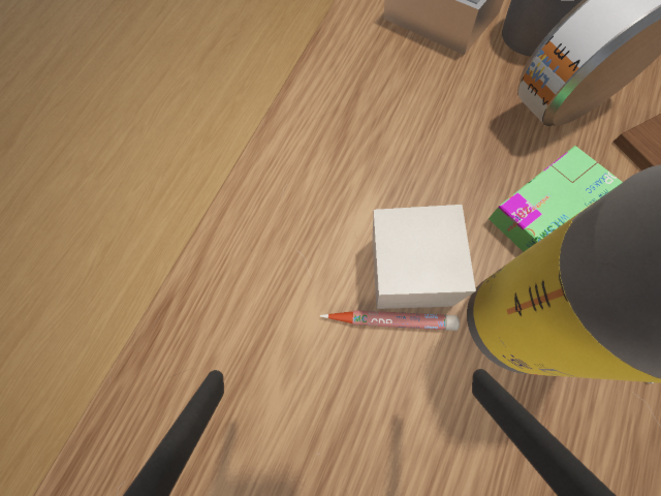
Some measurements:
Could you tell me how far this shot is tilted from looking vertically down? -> 20°
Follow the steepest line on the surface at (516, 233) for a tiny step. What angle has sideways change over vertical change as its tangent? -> 0°
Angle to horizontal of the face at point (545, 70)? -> 77°
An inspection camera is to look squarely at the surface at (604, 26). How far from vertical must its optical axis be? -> 36°
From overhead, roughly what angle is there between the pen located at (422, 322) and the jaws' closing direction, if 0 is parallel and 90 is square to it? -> 4°
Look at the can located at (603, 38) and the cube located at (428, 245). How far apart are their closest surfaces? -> 94 mm
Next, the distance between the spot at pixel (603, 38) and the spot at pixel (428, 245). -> 143 mm
